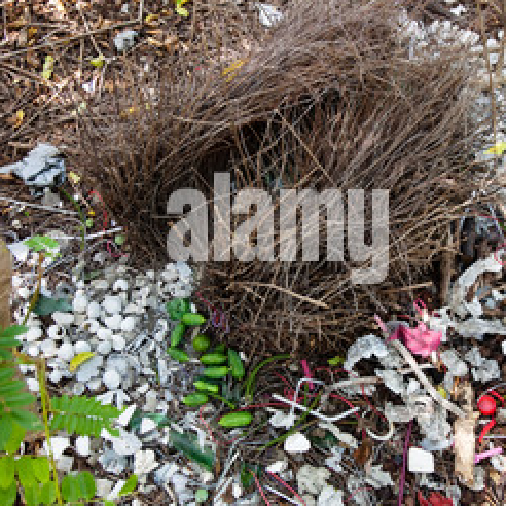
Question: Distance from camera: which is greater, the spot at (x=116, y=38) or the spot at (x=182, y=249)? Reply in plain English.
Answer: I think the spot at (x=116, y=38).

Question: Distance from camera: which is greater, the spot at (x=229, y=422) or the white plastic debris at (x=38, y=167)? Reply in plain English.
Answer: I think the white plastic debris at (x=38, y=167).

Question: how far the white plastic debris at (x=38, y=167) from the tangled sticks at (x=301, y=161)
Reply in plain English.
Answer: They're about 44 centimetres apart.

